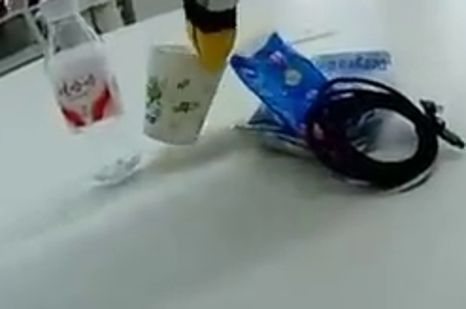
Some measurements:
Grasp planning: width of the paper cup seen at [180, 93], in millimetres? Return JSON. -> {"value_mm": 59}
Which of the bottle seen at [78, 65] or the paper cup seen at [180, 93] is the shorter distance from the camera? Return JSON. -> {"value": "bottle"}
